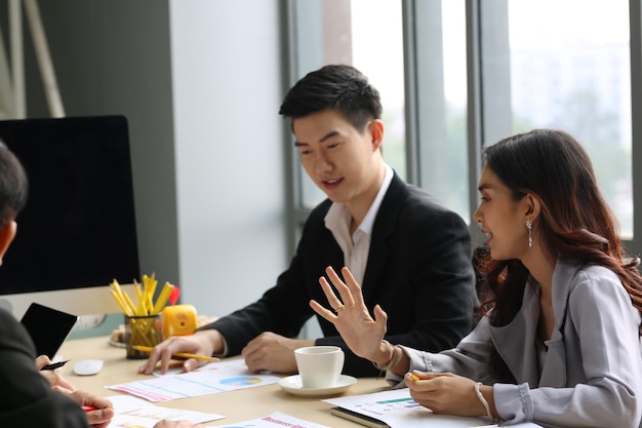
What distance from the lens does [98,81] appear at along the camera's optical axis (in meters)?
4.65

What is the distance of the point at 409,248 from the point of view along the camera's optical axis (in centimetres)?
234

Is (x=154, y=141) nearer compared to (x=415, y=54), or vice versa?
(x=415, y=54)

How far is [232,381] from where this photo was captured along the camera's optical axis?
6.95ft

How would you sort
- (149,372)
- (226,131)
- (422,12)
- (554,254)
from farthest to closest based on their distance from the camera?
(226,131) → (422,12) → (149,372) → (554,254)

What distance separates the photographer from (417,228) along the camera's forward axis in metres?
2.35

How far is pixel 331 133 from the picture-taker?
7.95ft

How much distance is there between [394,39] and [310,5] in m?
0.64

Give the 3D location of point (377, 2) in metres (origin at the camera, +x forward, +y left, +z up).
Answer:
(3.62, -0.22, 0.80)

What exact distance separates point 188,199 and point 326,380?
7.10 ft

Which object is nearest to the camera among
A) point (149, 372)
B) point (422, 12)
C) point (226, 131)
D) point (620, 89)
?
point (149, 372)

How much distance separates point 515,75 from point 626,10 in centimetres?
52

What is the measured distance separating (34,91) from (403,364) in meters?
3.84

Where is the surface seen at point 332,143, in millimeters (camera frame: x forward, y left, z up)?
(2428, -30, 180)

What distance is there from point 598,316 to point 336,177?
0.94 m

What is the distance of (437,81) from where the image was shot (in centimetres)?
334

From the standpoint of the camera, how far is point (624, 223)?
2682 millimetres

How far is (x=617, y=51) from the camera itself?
8.63ft

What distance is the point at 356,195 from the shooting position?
2484mm

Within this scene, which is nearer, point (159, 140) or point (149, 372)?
point (149, 372)

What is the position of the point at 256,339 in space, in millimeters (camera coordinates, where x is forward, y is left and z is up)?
(2205, 148, -290)

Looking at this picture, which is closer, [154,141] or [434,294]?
[434,294]

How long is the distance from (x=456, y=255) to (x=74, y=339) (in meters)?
1.21
